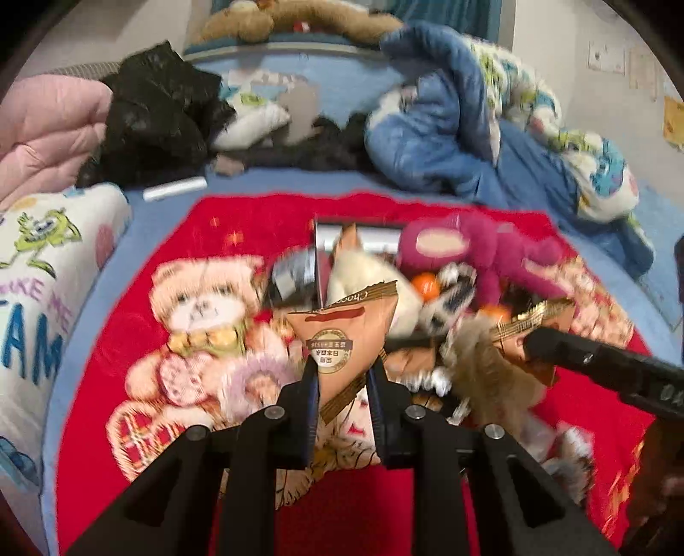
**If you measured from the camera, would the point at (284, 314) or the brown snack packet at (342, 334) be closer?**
The brown snack packet at (342, 334).

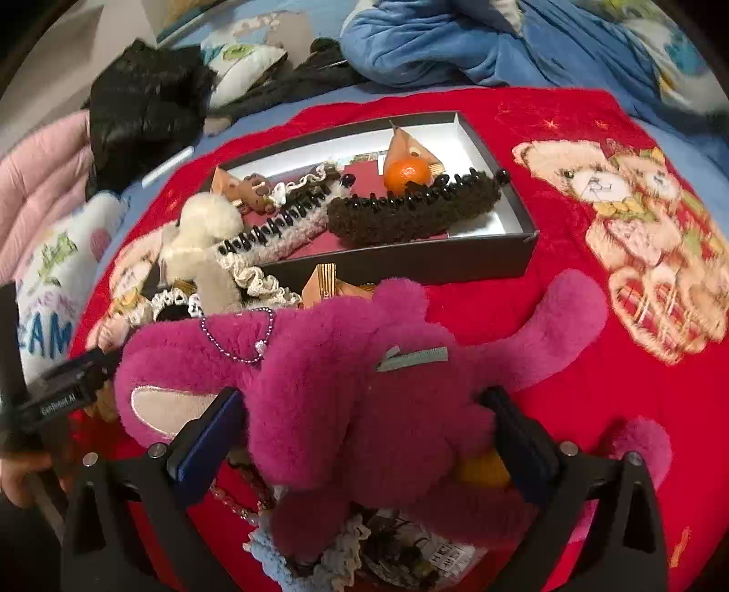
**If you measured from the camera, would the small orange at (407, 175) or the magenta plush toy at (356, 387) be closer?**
The magenta plush toy.

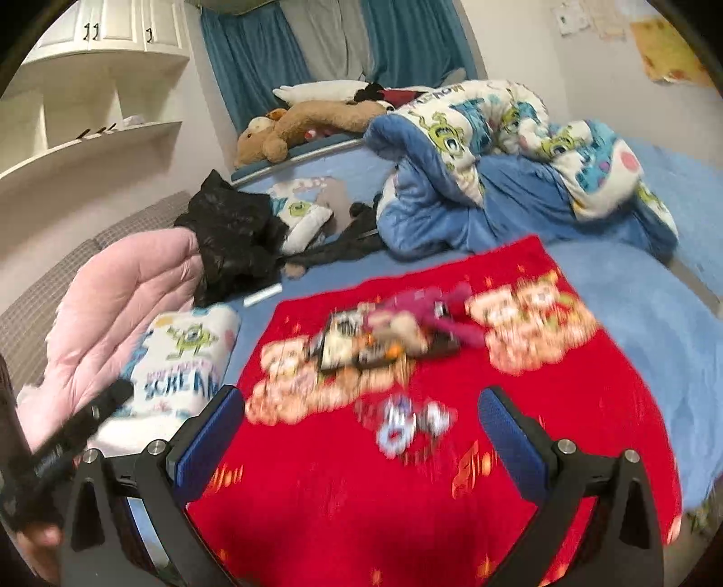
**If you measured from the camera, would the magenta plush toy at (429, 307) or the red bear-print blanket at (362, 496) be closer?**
The red bear-print blanket.

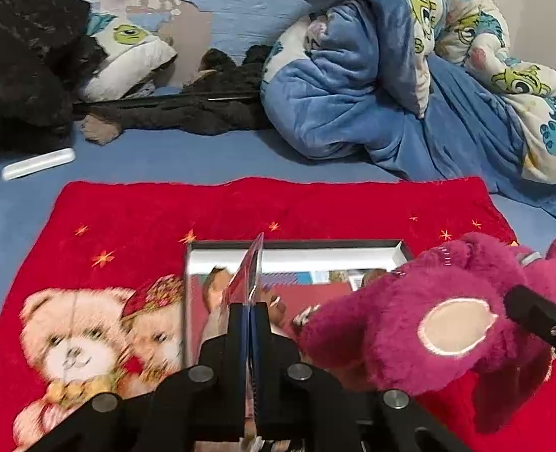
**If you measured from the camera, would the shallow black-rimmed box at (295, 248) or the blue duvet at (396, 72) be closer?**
The shallow black-rimmed box.

